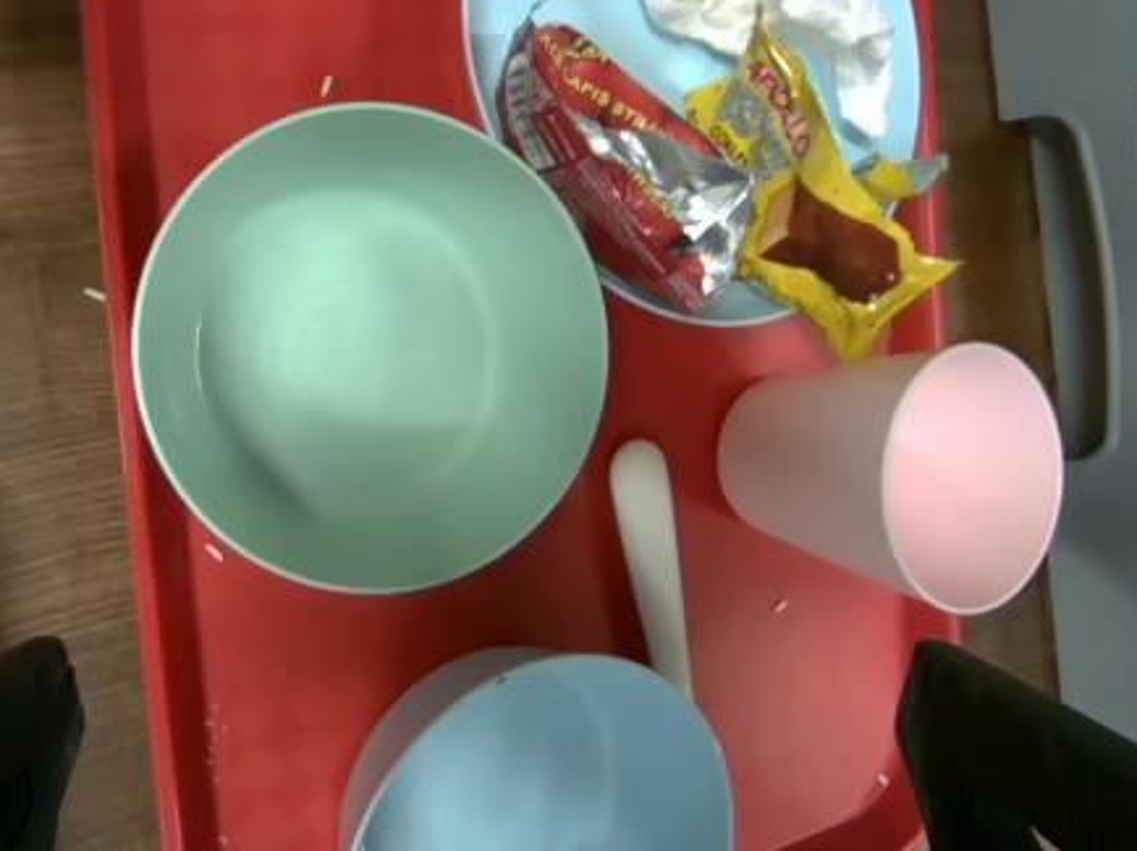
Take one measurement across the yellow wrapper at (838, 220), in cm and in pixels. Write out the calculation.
True span ≈ 10.0 cm
Edge pixels: (686, 99), (926, 290)
Span in pixels = √((926 − 686)² + (290 − 99)²) = 307 px
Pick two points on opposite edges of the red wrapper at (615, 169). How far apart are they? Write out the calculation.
True span ≈ 8.7 cm
Edge pixels: (503, 73), (732, 269)
Span in pixels = √((732 − 503)² + (269 − 73)²) = 301 px
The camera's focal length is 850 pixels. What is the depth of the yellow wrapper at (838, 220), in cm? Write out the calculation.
Depth = focal length × true span / span in pixels = 850 × 10.0 / 307 = 27.7 cm
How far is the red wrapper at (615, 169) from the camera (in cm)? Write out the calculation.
Depth = focal length × true span / span in pixels = 850 × 8.7 / 301 = 24.6 cm
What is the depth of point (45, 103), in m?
0.22
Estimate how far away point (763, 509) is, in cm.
28.3
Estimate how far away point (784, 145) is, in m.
0.26
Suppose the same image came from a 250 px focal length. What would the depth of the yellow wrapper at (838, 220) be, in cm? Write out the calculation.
Depth = focal length × true span / span in pixels = 250 × 10.0 / 307 = 8.1 cm
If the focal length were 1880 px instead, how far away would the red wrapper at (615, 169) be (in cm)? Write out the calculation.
Depth = focal length × true span / span in pixels = 1880 × 8.7 / 301 = 54.3 cm
